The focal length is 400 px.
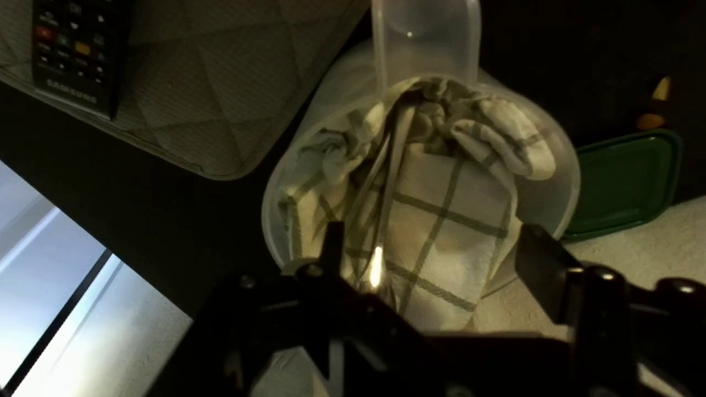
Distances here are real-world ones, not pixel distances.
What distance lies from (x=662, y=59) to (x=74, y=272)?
948 millimetres

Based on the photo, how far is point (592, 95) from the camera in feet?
0.873

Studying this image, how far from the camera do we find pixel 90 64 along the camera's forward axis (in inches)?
8.56

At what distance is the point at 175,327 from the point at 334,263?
1.778 feet

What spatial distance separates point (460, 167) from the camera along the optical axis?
0.694ft

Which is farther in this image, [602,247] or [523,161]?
[602,247]

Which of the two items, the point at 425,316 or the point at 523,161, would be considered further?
the point at 425,316

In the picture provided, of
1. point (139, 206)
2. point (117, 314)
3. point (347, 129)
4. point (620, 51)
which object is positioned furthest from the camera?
point (117, 314)

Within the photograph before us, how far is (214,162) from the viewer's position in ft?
0.948

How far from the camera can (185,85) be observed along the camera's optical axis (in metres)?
0.250

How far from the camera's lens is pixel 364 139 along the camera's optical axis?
6.75 inches

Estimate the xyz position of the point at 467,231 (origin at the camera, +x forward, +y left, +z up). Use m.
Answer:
(0.207, -0.058, -0.016)

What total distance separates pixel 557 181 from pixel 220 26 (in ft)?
0.643

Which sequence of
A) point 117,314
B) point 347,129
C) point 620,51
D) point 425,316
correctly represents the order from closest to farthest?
point 347,129, point 425,316, point 620,51, point 117,314

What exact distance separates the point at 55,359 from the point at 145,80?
0.620 m

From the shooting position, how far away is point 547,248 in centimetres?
13.8

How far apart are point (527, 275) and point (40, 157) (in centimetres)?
33.4

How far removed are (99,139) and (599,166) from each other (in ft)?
1.184

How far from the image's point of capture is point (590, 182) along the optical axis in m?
0.307

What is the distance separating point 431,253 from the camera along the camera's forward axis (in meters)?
0.212

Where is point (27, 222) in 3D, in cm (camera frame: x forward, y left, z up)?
(78.6, 63.5, -4.2)

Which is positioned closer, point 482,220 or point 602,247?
point 482,220

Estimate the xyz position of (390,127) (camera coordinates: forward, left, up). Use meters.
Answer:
(0.235, -0.021, 0.043)
